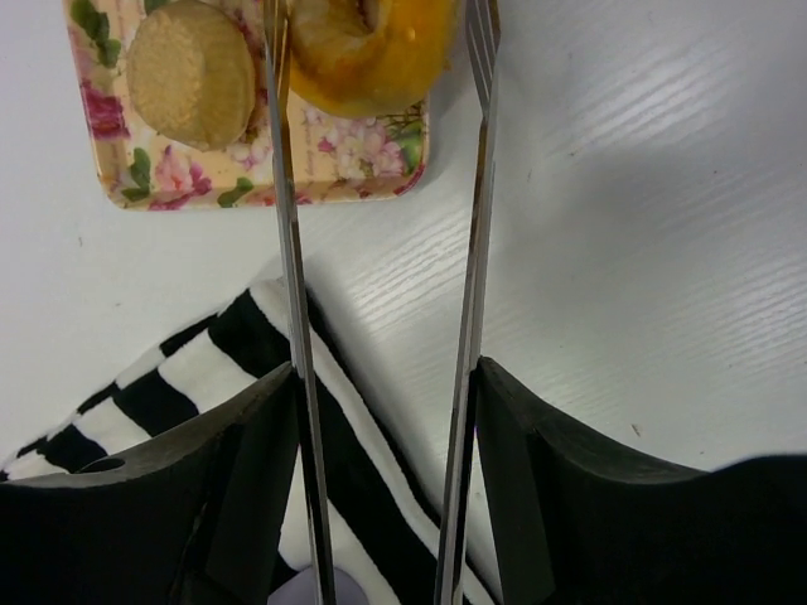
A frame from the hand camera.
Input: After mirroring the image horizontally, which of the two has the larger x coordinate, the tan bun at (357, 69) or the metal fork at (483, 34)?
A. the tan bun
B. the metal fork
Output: A
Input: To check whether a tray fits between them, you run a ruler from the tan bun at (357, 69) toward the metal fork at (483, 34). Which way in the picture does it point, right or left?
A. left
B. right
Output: B
